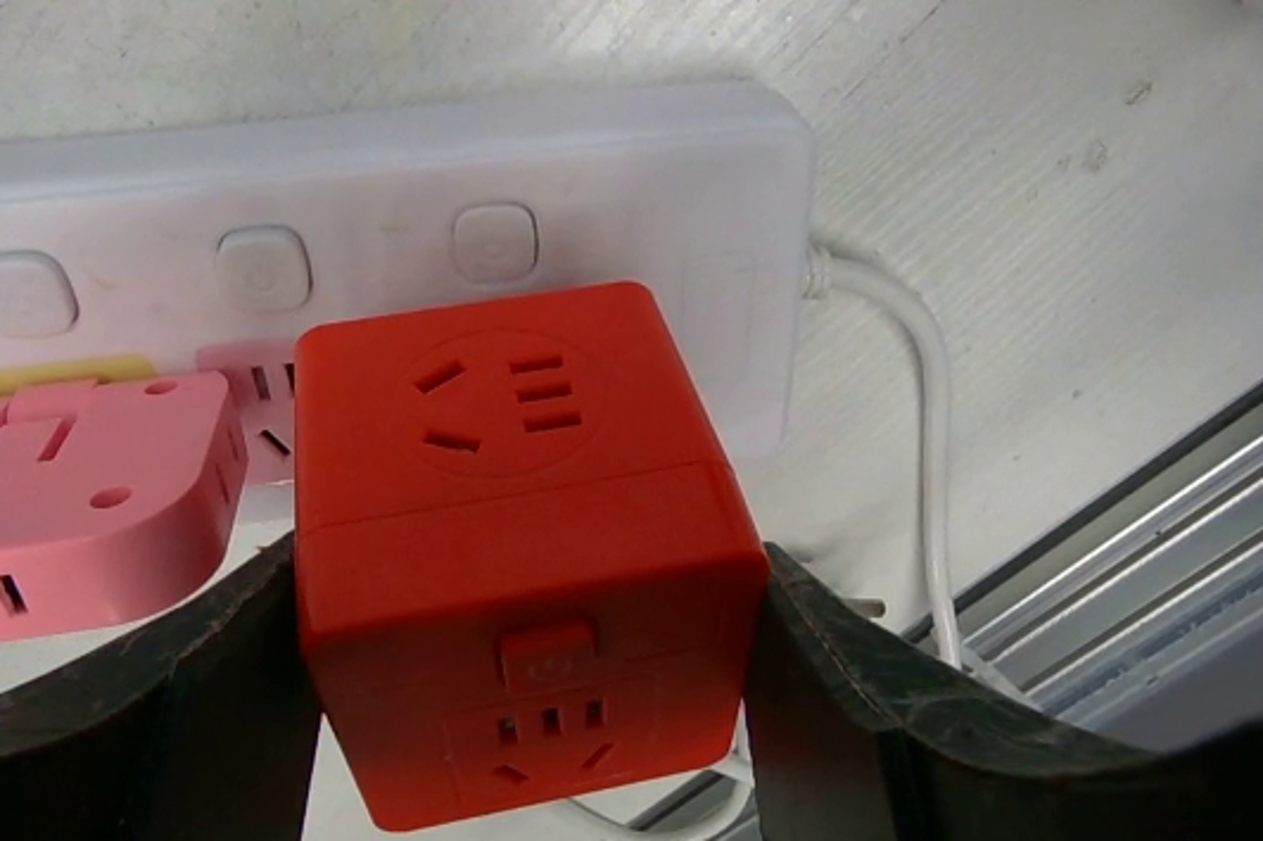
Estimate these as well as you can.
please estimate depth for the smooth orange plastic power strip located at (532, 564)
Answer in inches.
Approx. 4.5 inches
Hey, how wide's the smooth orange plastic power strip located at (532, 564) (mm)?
Approx. 57 millimetres
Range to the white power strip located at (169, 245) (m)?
Approx. 0.162 metres
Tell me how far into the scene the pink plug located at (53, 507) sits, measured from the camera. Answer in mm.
Approx. 135 millimetres
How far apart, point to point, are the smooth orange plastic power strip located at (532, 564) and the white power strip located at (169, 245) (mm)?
Approx. 95 millimetres
